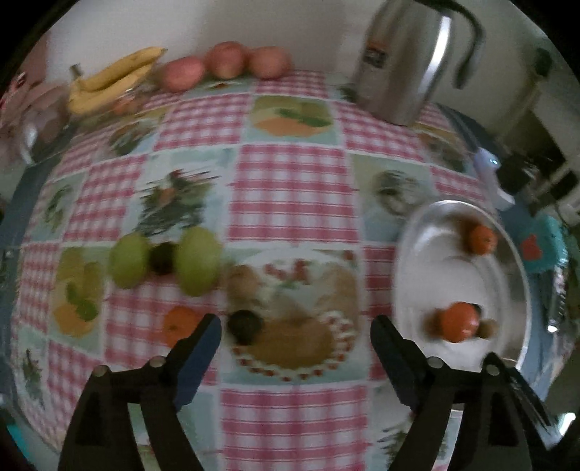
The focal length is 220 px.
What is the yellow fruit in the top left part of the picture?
It is a bunch of bananas.
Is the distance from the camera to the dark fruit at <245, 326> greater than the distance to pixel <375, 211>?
No.
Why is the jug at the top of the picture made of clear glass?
It isn't clear glass; the jug is silver-coloured metal with a dark handle.
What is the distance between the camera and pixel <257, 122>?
24.9 cm.
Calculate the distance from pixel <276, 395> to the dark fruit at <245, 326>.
6.4 cm.
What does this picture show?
A table with a red and white checked, fruit-patterned cloth holds scattered fruit, a pale oval dish and a metal jug, with dark gripper fingers reaching in from the bottom.
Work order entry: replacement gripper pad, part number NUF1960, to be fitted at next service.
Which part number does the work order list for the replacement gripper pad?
The part number listed is NUF1960.
